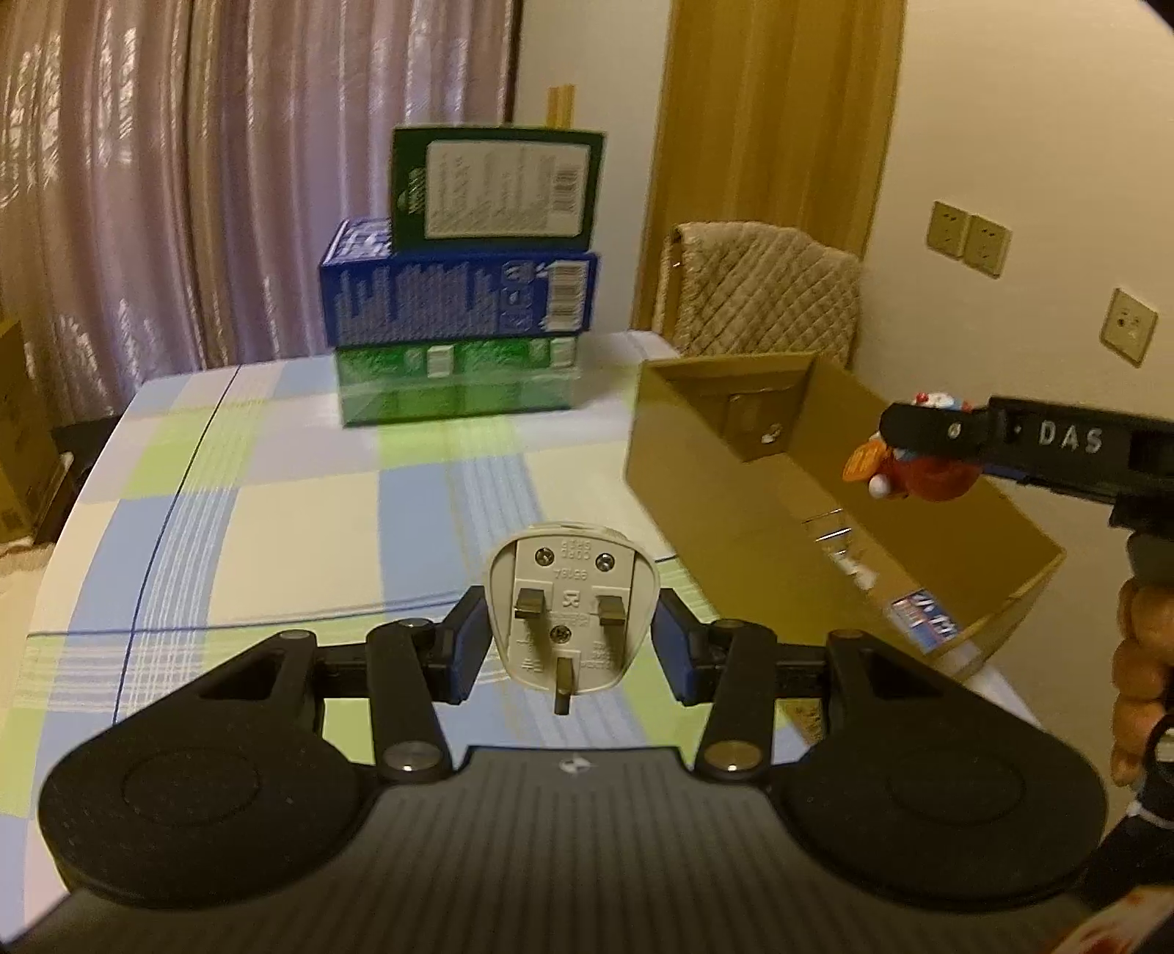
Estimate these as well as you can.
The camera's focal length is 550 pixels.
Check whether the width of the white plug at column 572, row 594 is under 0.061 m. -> Yes.
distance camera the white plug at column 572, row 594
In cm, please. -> Approximately 13.5 cm.
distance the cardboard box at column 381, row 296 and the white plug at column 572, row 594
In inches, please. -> Approximately 17.5 in.
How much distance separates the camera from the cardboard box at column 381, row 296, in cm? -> Approximately 48.9 cm.
